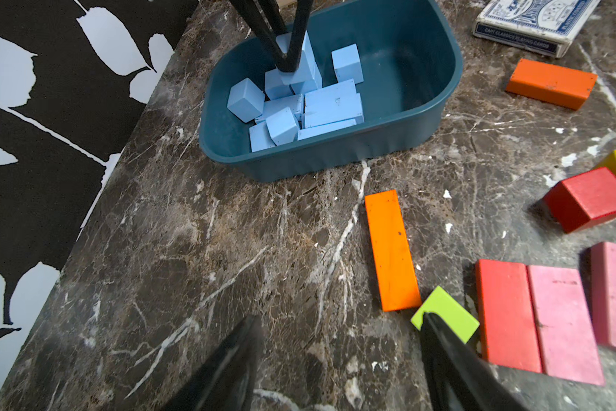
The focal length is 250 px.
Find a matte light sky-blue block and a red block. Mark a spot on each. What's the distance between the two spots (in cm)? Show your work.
Matte light sky-blue block: pixel (245, 100), depth ≈ 27.9 cm
Red block: pixel (588, 198), depth ≈ 16.5 cm
Gap across the image ≈ 28.8 cm
Depth gap = 27.9 − 16.5 = 11.4 cm
Distance = √(gap across the image² + depth gap²) = √(28.8² + 11.4²) = 31.0 cm
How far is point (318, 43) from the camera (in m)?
0.30
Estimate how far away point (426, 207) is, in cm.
22.1
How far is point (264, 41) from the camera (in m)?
0.20
